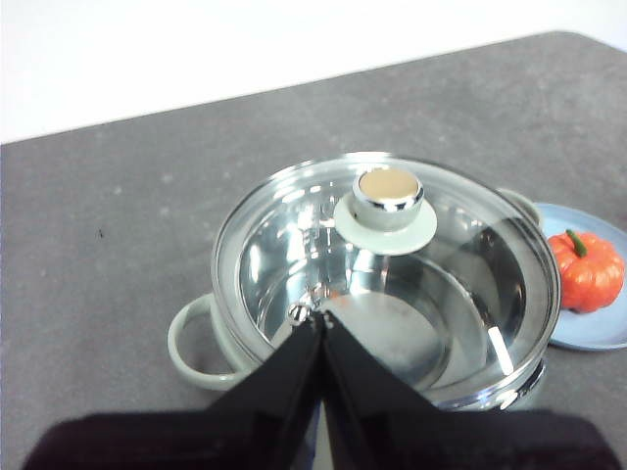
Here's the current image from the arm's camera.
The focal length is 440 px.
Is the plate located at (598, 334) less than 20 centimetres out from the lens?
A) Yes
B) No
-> B
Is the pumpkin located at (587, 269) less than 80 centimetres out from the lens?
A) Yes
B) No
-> A
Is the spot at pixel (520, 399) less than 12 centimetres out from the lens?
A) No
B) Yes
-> A
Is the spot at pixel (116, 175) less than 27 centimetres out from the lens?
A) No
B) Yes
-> A
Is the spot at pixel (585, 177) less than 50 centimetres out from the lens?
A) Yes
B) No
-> B
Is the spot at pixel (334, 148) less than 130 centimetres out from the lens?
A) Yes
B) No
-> A
